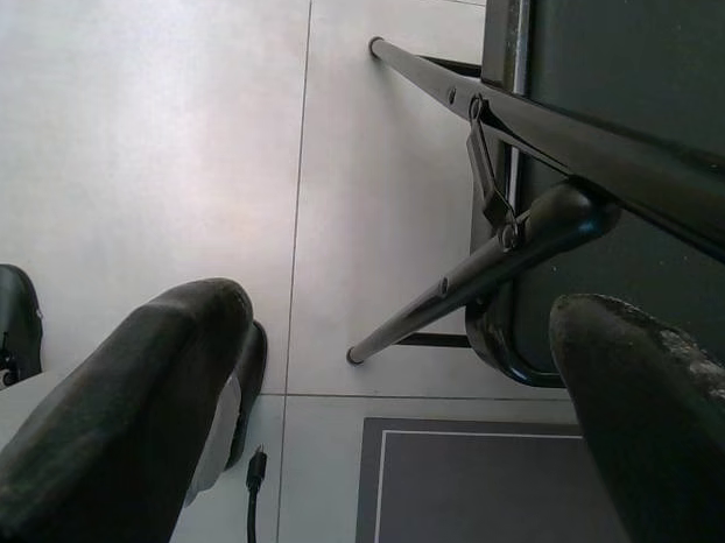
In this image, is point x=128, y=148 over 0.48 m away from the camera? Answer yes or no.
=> Yes.
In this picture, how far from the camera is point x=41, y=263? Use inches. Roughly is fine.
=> About 23 in.
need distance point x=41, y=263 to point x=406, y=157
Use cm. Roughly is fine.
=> About 49 cm.
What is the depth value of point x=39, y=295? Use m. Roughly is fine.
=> About 0.59 m.
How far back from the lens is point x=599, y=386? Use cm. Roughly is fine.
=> About 8 cm.
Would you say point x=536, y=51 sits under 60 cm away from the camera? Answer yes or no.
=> Yes.
